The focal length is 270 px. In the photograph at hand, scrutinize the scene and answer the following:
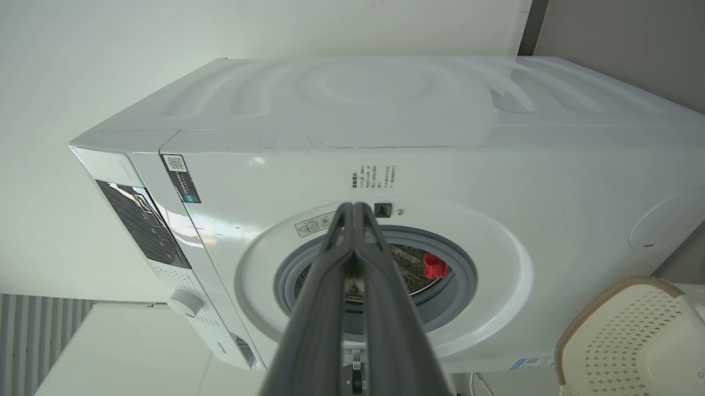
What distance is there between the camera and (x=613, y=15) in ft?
1.650

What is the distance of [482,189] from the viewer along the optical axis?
307mm

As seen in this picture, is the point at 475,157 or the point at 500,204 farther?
the point at 500,204

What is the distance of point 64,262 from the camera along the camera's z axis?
50.31 inches

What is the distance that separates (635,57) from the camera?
466 mm

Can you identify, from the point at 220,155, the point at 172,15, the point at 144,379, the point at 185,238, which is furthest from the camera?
the point at 144,379

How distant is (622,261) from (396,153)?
0.406m

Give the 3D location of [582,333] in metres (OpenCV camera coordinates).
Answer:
(0.396, 0.240, 0.443)

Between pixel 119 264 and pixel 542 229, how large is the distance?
5.533ft

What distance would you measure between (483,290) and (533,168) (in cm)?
26.0

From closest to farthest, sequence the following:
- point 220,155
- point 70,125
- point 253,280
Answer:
point 220,155, point 253,280, point 70,125

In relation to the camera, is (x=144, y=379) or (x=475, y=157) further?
(x=144, y=379)

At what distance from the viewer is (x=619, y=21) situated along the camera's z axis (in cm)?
49.1

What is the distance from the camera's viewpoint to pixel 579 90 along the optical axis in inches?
17.02

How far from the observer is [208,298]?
46.0 cm

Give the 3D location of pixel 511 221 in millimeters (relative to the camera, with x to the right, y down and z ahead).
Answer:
(201, 34, 336)

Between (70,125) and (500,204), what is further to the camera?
(70,125)

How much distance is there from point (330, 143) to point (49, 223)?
1569 millimetres

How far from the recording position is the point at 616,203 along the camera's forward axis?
0.323 meters

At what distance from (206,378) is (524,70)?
1.562m

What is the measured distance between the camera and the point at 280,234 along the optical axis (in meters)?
0.375

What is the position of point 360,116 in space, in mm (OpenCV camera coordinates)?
(12, -99, 345)

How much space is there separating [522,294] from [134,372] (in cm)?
163.6
